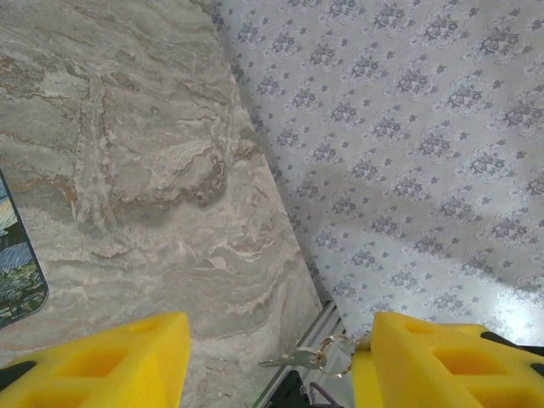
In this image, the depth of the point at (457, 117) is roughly 0.551 meters.
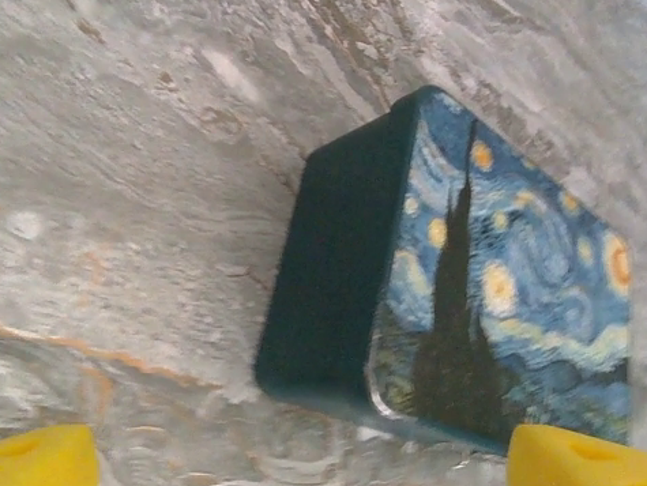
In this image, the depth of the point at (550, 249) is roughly 0.246 meters.
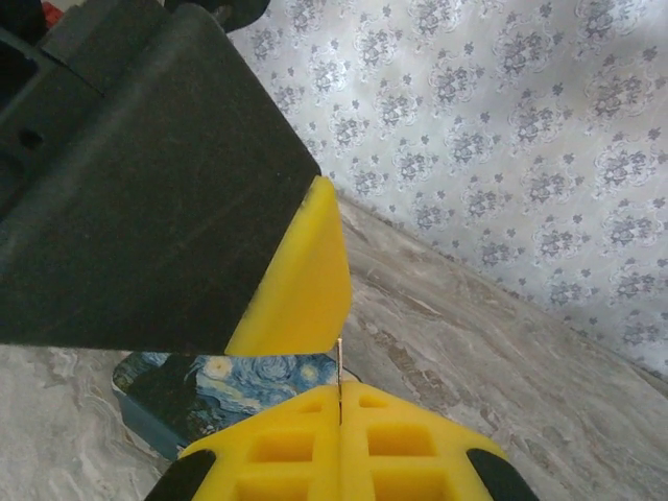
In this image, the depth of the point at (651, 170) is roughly 0.481 meters.
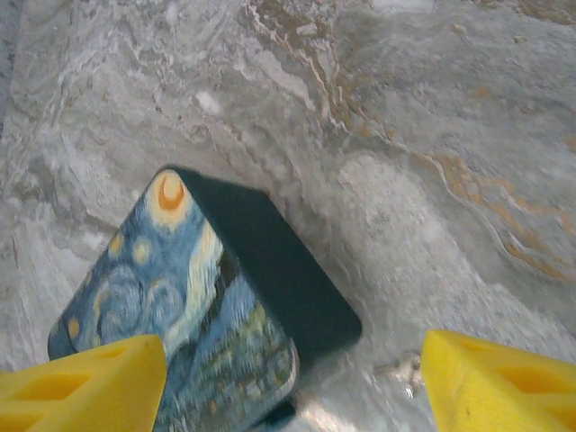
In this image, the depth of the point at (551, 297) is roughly 0.154 meters.
